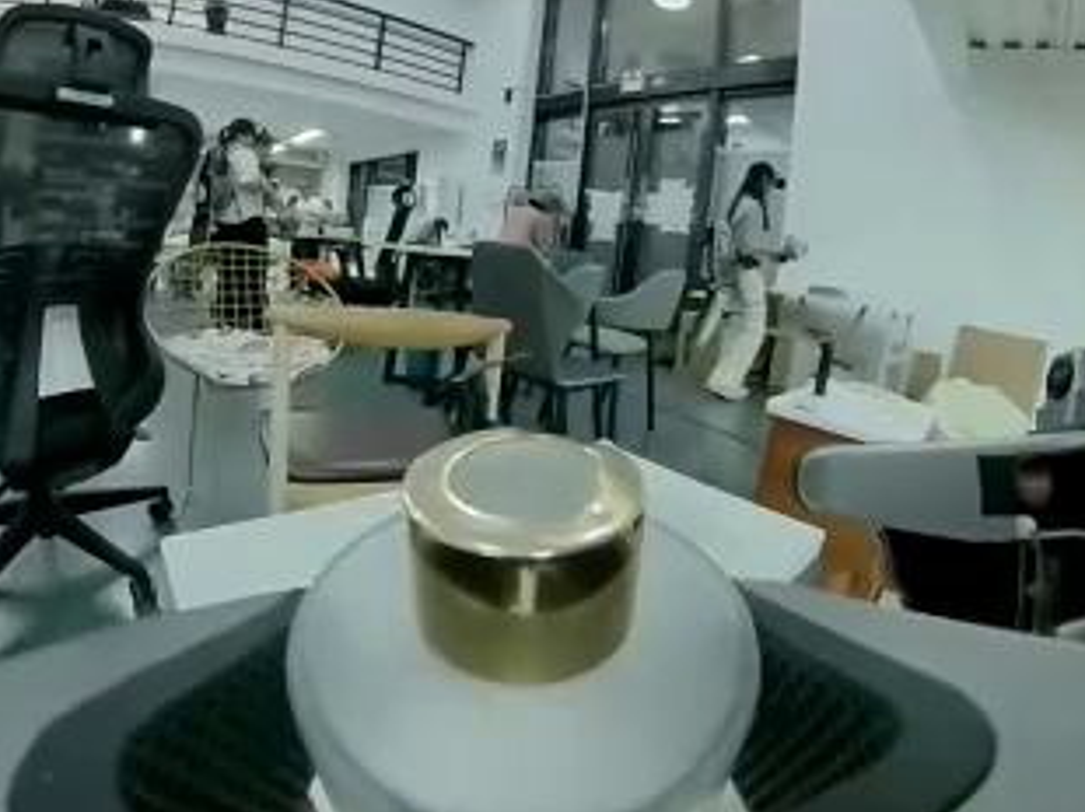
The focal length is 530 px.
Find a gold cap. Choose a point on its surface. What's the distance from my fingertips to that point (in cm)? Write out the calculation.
Where the fingertips would meet: at (560, 580), depth ≈ 11.0 cm
Gold cap: at (523, 523), depth ≈ 5.5 cm
Forward = object depth − fingertip depth = 5.5 − 11.0 = -5.5 cm
Right of the fingertips ≈ -0.8 cm
Down from the fingertips ≈ -3.4 cm
Total distance = √(forward² + right² + down²) = √((-5.5)² + (-0.8)² + (-3.4)²) = 6.5 cm
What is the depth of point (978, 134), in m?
2.740
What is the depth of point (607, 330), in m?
2.318
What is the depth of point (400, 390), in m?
2.674
